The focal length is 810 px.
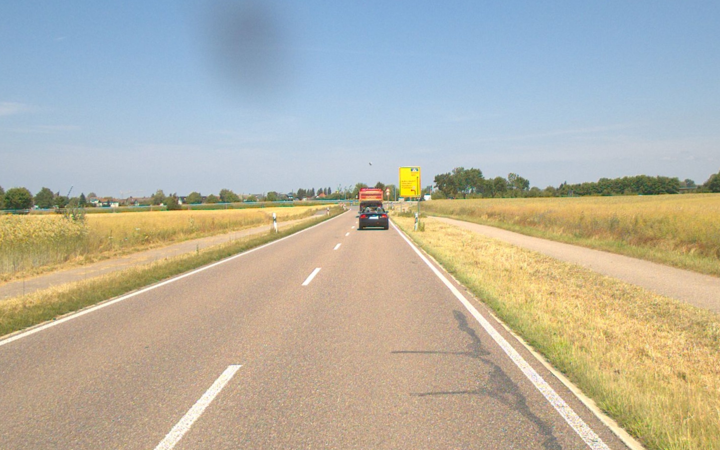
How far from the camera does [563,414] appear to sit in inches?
238

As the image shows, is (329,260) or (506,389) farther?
(329,260)

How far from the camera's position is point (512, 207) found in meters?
67.2

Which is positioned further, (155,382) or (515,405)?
(155,382)

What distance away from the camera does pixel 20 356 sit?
28.2 ft

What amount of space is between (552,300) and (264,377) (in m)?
6.84

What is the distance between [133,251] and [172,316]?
24.1 m

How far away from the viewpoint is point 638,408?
19.2 feet

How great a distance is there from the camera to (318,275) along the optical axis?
17.6m

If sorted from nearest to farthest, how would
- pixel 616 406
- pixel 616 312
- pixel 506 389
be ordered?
1. pixel 616 406
2. pixel 506 389
3. pixel 616 312

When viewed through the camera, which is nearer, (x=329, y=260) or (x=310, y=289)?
(x=310, y=289)

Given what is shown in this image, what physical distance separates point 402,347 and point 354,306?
11.3 feet

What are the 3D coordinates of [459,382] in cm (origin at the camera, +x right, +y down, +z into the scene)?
(86, 130, 704)

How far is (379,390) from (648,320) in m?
6.21

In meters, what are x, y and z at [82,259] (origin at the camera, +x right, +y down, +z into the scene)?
(-9.86, 1.18, 29.25)

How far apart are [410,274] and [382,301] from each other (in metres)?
4.90

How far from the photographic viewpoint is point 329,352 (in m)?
8.39

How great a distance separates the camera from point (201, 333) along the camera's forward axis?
32.0ft

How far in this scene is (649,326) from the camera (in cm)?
1107

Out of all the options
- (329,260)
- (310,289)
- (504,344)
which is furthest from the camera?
(329,260)

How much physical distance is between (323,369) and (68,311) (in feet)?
20.3

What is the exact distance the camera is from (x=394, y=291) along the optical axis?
559 inches

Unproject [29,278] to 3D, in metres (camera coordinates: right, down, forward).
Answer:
(-9.22, 1.44, 23.09)
